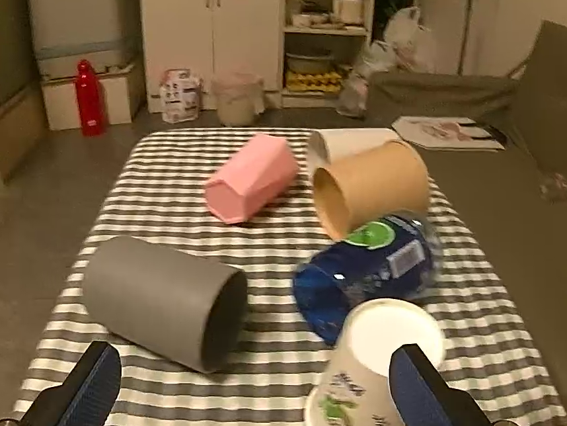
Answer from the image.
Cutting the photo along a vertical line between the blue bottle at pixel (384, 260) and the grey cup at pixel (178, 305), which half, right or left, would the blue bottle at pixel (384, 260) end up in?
right
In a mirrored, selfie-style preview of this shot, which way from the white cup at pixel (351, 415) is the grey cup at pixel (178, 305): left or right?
right
